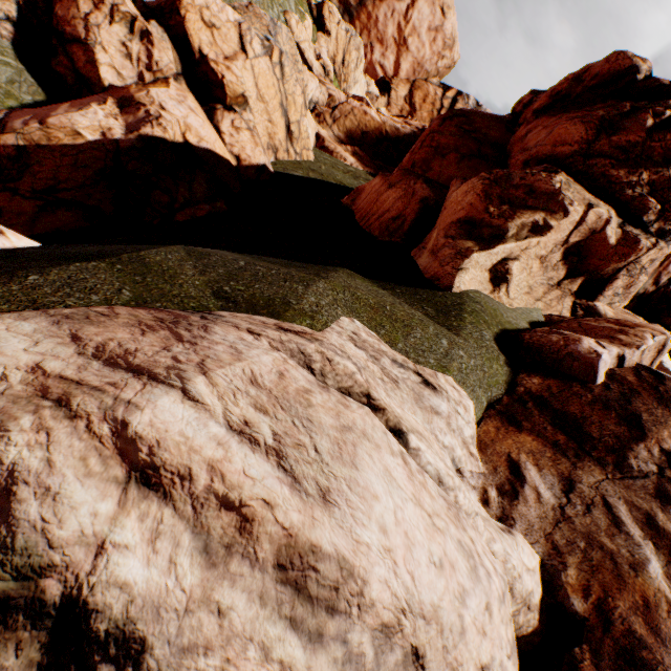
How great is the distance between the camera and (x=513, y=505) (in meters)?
3.61

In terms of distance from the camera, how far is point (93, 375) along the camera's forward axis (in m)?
1.87

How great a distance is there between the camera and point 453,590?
1.60m

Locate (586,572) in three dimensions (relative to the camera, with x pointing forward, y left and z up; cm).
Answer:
(320, -240, -227)

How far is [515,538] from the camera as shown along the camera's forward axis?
321 centimetres

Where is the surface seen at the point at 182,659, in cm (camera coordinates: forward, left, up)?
(111, 51, -108)

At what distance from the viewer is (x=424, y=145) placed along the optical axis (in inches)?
531

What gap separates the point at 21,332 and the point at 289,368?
5.74 ft

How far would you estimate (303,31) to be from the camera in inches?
1404

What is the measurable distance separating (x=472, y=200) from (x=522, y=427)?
5080mm

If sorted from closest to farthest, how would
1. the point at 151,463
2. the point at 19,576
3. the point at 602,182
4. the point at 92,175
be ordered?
the point at 19,576
the point at 151,463
the point at 602,182
the point at 92,175

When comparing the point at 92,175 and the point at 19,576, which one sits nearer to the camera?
the point at 19,576

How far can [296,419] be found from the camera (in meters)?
1.98

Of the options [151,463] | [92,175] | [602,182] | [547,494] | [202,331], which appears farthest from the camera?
[92,175]

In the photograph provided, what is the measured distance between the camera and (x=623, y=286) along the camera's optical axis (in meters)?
9.25

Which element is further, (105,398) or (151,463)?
(105,398)

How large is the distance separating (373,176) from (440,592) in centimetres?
2984

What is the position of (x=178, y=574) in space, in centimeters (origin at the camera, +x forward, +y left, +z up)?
(125, 58, -89)

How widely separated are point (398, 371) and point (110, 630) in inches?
132

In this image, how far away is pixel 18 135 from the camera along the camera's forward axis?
1180 centimetres

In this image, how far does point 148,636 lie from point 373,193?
14644mm

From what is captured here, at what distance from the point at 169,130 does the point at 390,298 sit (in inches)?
567

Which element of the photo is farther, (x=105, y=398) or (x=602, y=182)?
(x=602, y=182)
